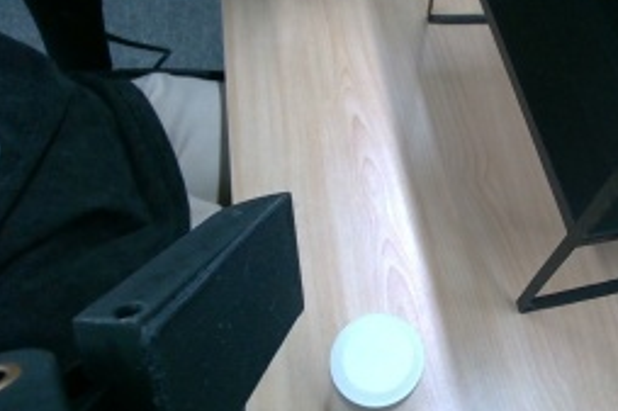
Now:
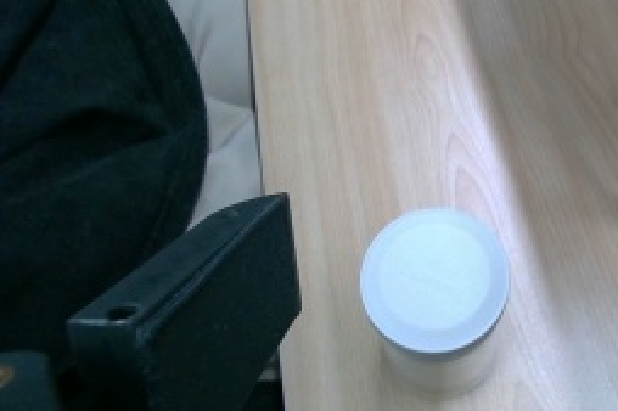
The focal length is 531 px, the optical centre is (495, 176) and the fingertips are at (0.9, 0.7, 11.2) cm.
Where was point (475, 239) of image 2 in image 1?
[401, 322]
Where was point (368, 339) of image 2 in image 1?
[316, 400]
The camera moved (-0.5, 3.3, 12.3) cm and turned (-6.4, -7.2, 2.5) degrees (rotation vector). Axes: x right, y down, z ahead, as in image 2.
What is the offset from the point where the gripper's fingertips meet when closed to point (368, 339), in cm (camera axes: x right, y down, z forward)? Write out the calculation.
Same point in image 1: (316, 400)
Lens distortion: small
Corrected for the turn = (316, 400) rotated by (6.4, 7.2, -2.5) degrees = (401, 333)
Disparity in x = 401 − 368 = 33 px
Pixels from centre = 401 − 495 = -94 px
Depth = (focal length × move right − pixels from centre × move ahead) ÷ disparity = (531 × (-0.5) − (-94) × 12.3) ÷ 33 = (-265.5 − (-1156.2)) ÷ 33 = 890.7 ÷ 33 = 27.0 cm
Right of the camera = (x − centre x) × depth ÷ focal length = (368 − 495) × 27.0 ÷ 531 = -6.5 cm
Down from the camera = (y − centre y) × depth ÷ focal length = (339 − 176) × 27.0 ÷ 531 = 8.3 cm
From the fingertips = (right, down, depth) − fingertips = (-6.5, 8.3, 27.0) − (0.9, 0.7, 11.2) = (-7.4, 7.6, 15.8) cm
Would the fingertips close on that exact spot? no
